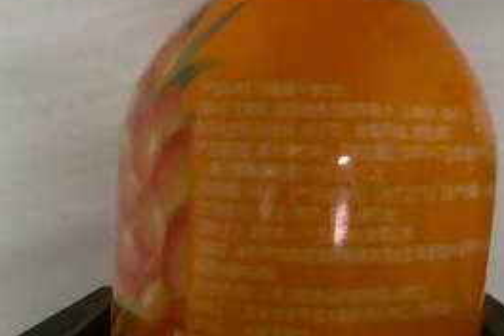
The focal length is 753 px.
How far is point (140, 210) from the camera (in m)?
0.109
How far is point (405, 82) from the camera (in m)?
0.105
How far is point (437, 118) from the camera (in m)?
0.106
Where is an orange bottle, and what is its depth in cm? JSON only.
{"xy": [304, 276], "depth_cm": 10.0}
